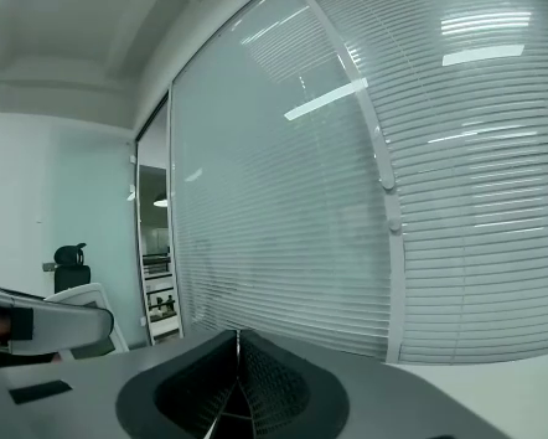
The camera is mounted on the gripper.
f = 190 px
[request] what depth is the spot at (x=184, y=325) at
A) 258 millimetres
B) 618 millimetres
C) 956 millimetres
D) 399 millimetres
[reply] C)
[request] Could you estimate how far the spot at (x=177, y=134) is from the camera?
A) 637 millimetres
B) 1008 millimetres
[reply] B)
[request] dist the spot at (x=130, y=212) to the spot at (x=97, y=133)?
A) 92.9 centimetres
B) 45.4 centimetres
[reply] A)
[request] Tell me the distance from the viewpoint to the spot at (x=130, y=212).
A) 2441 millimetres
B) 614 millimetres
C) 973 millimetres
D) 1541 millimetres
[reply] D)
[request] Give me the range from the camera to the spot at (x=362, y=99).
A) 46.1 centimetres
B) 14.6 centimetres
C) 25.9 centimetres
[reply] A)
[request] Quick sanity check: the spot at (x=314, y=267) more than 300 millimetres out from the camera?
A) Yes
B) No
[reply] A)
